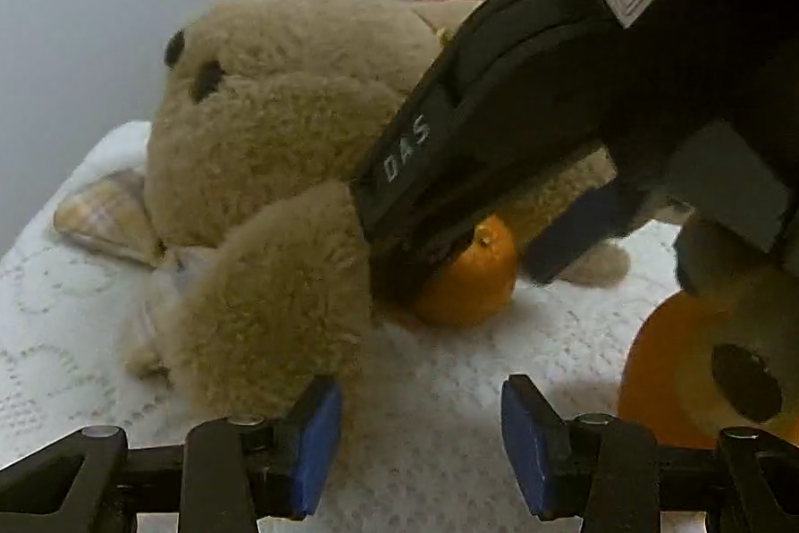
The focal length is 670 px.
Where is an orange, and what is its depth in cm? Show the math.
Pixel: (472, 285)
Edges: (439, 324), (513, 240)
Apparent size = sqrt((513 - 439)^2 + (324 - 240)^2) = 112 px
Physical size: about 4.2 cm
Depth = focal length * physical size / apparent size = 670 * 4.2 / 112 = 25.1 cm
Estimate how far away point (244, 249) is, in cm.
17.6
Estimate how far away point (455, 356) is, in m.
0.243
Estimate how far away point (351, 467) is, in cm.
18.6
